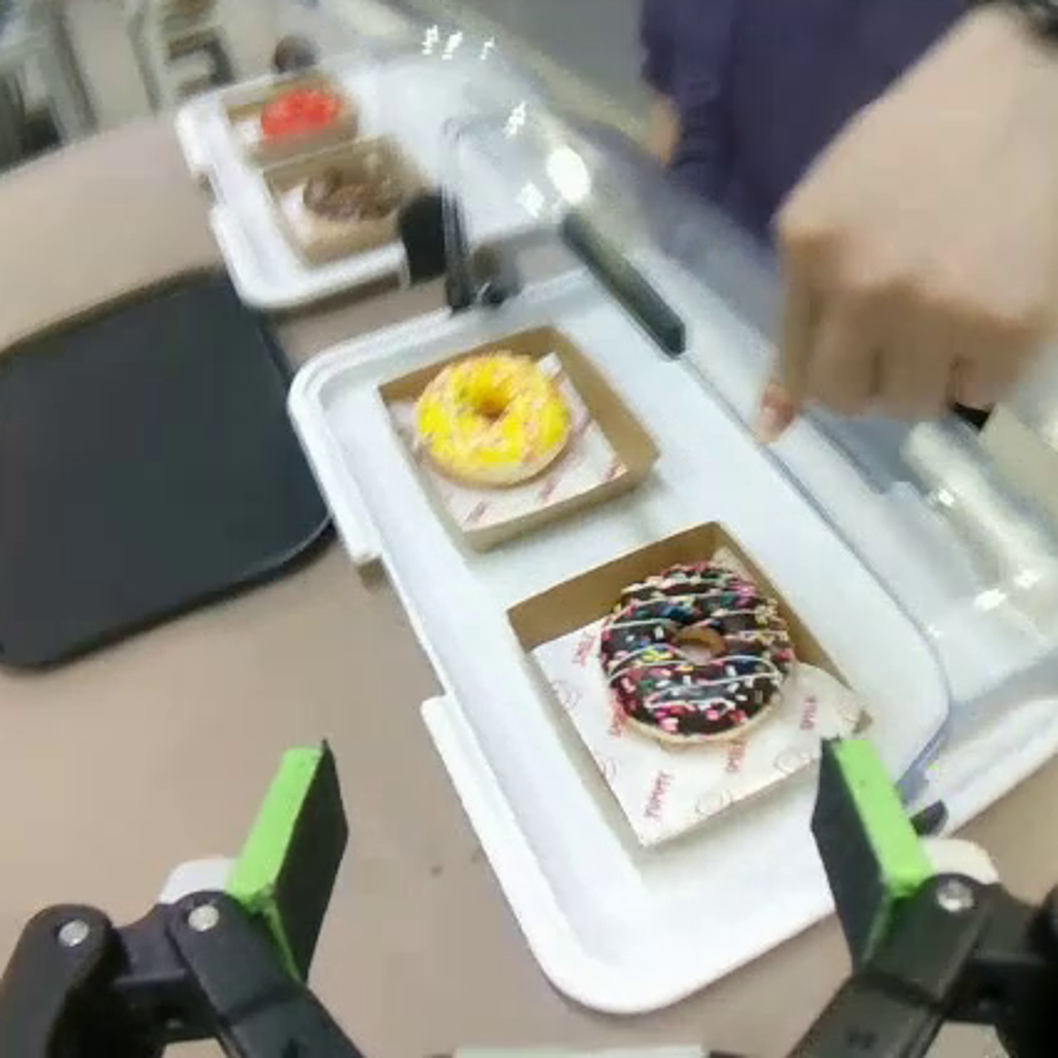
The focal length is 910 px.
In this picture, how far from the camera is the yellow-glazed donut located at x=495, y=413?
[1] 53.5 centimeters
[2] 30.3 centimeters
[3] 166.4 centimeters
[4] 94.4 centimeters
1
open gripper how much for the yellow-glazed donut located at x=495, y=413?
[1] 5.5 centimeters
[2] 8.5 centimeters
2
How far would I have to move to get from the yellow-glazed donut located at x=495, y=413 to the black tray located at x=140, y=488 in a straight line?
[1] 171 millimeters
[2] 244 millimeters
2
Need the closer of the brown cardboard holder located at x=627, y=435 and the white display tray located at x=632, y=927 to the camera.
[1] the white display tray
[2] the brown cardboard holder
1
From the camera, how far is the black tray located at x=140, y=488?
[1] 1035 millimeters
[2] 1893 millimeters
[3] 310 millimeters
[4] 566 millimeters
4
